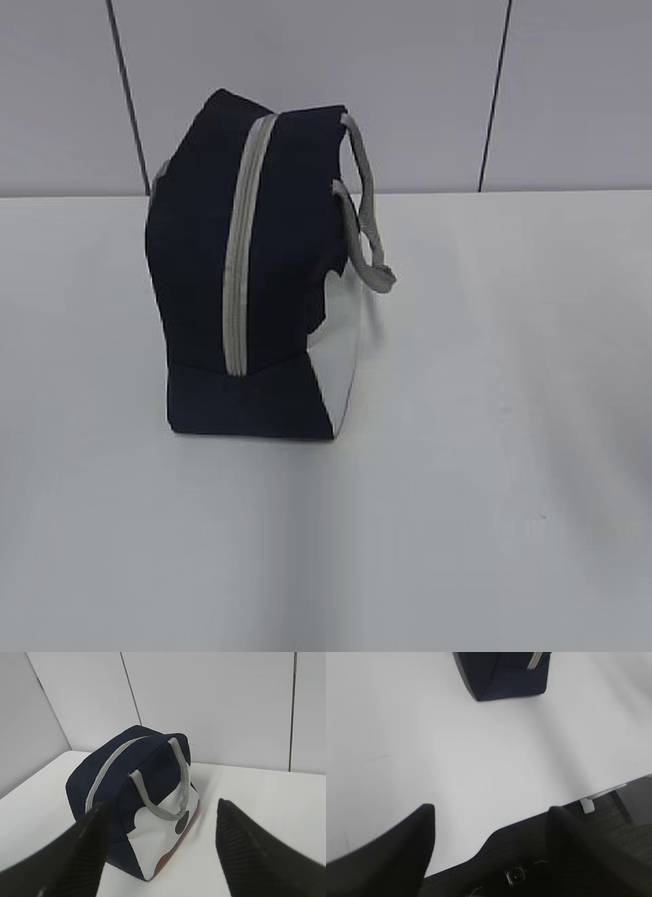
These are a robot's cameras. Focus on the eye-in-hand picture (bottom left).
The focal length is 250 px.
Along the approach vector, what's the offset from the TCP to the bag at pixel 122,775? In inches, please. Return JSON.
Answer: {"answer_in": 9.7}
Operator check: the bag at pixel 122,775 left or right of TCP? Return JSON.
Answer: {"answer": "left"}
